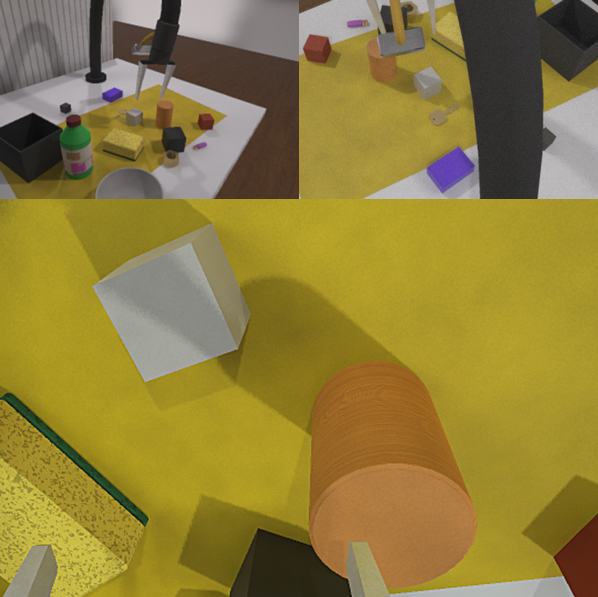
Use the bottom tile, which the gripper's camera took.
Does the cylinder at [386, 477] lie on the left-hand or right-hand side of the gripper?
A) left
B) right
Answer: B)
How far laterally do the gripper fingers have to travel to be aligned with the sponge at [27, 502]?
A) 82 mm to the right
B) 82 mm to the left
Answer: B)
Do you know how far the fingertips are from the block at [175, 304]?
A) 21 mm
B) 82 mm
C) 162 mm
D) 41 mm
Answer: B)
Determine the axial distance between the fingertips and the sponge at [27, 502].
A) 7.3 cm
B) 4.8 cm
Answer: A)
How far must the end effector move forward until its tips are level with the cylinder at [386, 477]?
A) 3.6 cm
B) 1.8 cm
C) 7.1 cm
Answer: B)
